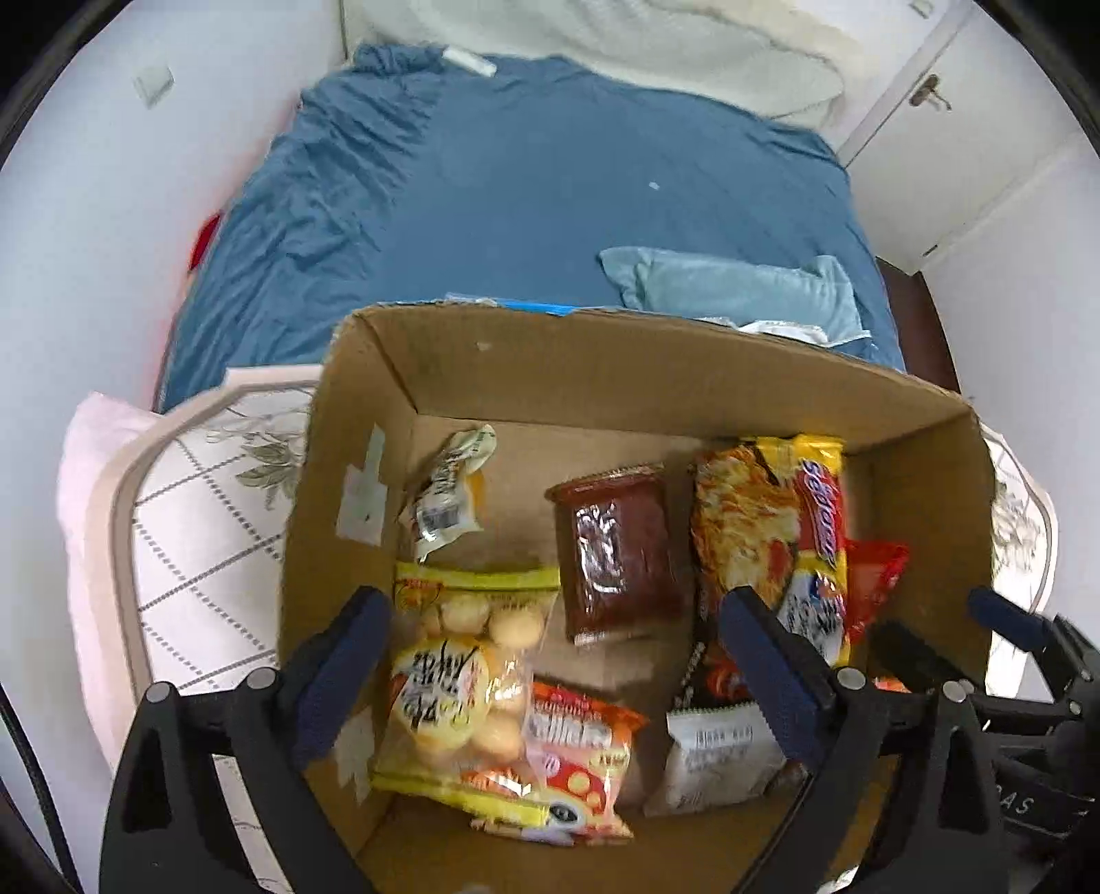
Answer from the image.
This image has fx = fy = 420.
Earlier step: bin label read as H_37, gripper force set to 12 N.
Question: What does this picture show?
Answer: A gripper with two dark fingers reaches over an open cardboard box of packaged snacks, with a blue-covered bed behind it.

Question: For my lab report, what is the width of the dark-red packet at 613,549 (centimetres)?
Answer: Measured across, the dark-red packet at 613,549 comes to 6.5cm.

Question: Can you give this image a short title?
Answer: Gripper over a carton of assorted snacks.

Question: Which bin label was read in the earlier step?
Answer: H_37

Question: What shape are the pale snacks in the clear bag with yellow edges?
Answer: They are round.

